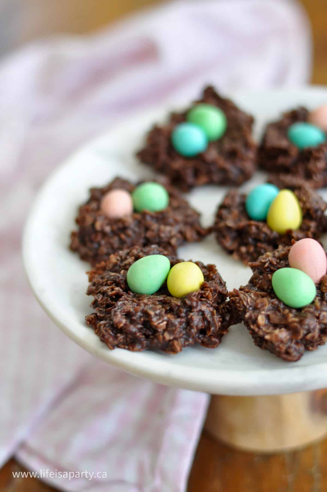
Before I do anything, I need to know how wide the candy egg at pixel (x=293, y=287) is. -> 0.6 inches.
Which is the more distant of the chocolate nest cookie at pixel (x=155, y=308) and the blue candy egg at pixel (x=260, y=201)? -> The blue candy egg.
Let me know whether the peach candy egg at pixel (x=117, y=204) exceeds 2 inches in width. Answer yes or no. -> No.
If you measured the chocolate nest cookie at pixel (x=155, y=308) with a tape, what would you get along its longest side? -> 2.6 inches.
